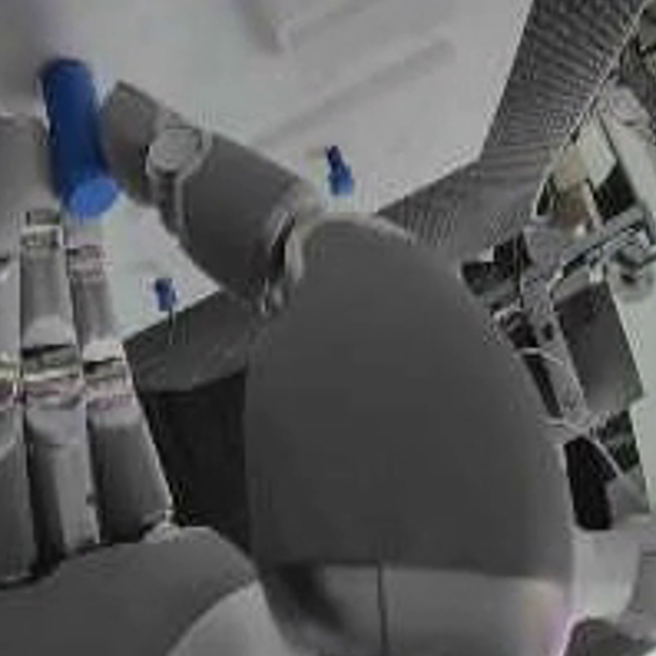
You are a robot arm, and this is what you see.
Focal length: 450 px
Taking the surface at 366,147 as the reference, the surface at 452,167 is farther away by 9.2 cm.
The picture puts the surface at 571,203 at a depth of 133.5 cm.
Seen from the camera, the surface at 193,283 lies at a depth of 31.6 cm.
The z-distance from the camera to the surface at 498,8 is 19.2 cm.
The Euclidean distance from the surface at 366,147 to the surface at 21,24 measures 19.3 cm.
From where the picture was taken, the surface at 402,120 is about 24.2 cm away.
The picture puts the surface at 21,24 at a depth of 9.3 cm.
Going straight from the surface at 193,283 to the surface at 452,167 covers 21.4 cm.
